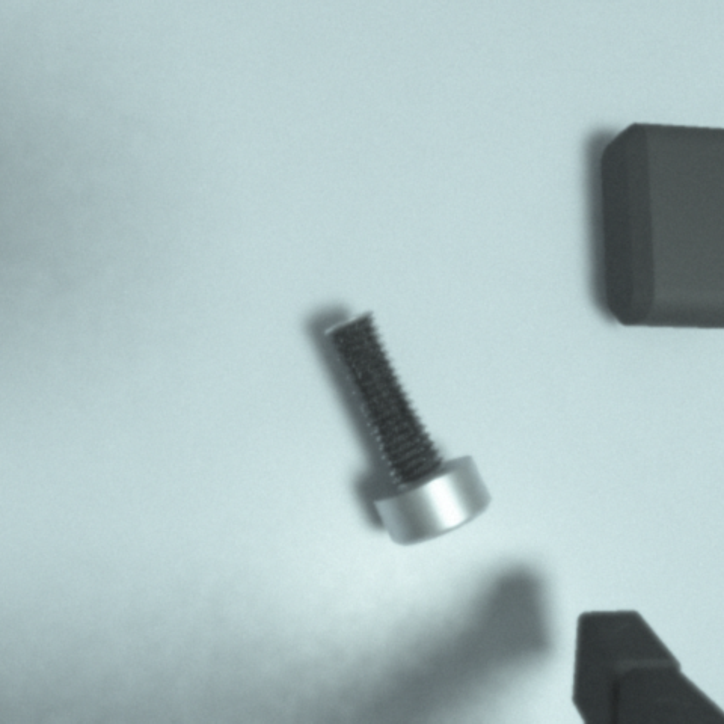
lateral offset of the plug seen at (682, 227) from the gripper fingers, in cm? right 8.1
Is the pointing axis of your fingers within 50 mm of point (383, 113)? no
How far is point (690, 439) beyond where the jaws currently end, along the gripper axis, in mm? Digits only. 35
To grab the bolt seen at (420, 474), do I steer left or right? right
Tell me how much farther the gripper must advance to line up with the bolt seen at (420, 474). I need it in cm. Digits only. 1.4
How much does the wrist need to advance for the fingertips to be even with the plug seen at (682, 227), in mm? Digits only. 34
